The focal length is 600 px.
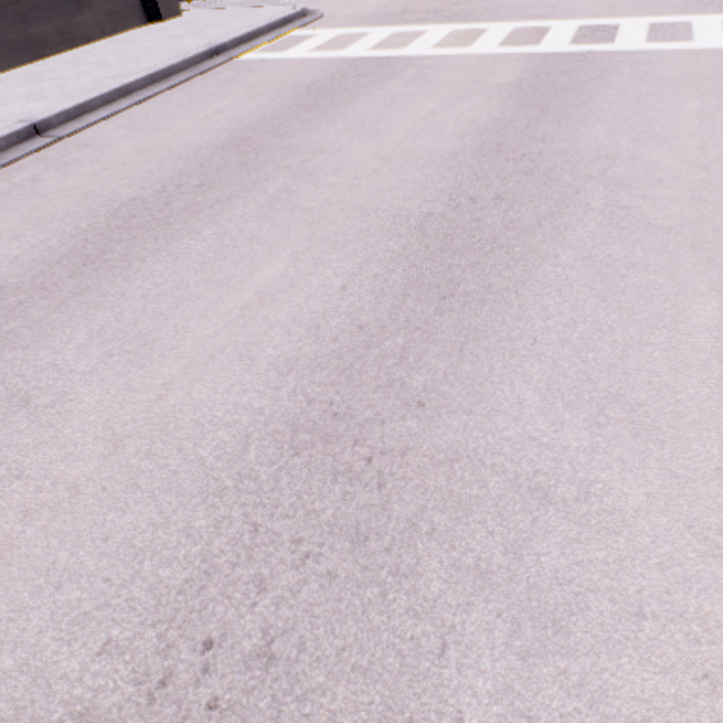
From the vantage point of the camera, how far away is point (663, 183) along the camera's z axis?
5.99 meters

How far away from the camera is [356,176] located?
24.1 ft

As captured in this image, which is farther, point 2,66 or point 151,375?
point 2,66

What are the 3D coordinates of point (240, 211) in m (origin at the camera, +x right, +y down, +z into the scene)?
(-1.30, -1.67, 6.97)

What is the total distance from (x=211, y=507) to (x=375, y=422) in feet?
3.59

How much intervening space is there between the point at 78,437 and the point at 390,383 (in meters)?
2.12

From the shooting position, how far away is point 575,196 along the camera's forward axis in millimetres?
6051

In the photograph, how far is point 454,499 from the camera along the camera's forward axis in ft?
10.9

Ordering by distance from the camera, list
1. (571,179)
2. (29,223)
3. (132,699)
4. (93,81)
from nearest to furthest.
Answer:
(132,699) < (571,179) < (29,223) < (93,81)

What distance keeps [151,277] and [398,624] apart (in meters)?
4.33

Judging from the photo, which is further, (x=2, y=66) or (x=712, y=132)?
(x=2, y=66)

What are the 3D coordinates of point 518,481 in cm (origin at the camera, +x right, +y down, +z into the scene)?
(91, 68, 335)

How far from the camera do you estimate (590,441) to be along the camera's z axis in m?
3.47

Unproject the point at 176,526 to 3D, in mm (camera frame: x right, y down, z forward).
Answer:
(-1016, 930, 3570)

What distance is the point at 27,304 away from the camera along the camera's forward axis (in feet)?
19.6

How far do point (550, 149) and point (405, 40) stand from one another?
755 cm

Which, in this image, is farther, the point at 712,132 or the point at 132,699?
the point at 712,132

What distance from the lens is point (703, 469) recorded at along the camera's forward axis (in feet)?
10.4

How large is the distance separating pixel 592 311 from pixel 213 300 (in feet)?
10.6

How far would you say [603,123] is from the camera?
761 cm

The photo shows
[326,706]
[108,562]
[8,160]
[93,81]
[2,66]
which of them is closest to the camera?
[326,706]

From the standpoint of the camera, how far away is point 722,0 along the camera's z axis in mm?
12612

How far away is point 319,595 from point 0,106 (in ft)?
38.2
